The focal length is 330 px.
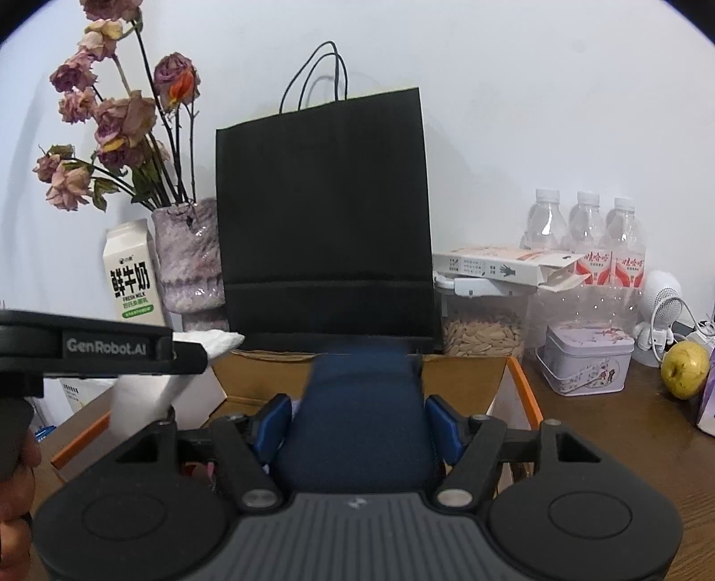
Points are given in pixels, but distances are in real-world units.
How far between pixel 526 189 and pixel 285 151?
31.0 cm

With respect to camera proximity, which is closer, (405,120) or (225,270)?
(405,120)

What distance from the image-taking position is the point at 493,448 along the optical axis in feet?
0.24

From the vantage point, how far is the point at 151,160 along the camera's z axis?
0.32 meters

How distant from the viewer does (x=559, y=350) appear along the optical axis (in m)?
0.32

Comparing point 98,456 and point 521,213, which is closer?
point 98,456

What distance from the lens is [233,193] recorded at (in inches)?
14.00

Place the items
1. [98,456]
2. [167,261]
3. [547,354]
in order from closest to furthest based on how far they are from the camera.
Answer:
1. [98,456]
2. [547,354]
3. [167,261]

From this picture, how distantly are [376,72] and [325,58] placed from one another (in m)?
0.08

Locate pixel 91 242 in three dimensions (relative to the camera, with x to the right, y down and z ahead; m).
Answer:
(-0.632, -0.189, 0.581)

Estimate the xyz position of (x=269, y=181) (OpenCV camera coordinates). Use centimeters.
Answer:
(-10.1, -16.0, 34.2)

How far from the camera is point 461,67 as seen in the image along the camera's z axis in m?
0.34

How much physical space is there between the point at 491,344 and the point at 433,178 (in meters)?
0.23

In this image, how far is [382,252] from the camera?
33.7 cm

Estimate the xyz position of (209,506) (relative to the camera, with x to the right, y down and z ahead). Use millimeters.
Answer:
(-27, 34, 50)

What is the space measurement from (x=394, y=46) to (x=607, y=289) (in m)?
0.44

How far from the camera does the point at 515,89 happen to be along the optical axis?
12.99 inches

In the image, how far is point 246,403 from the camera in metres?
0.36

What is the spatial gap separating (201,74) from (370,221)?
43.7cm

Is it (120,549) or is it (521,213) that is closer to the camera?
(120,549)

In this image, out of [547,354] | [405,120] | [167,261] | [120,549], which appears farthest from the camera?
[167,261]

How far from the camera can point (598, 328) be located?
33.2cm
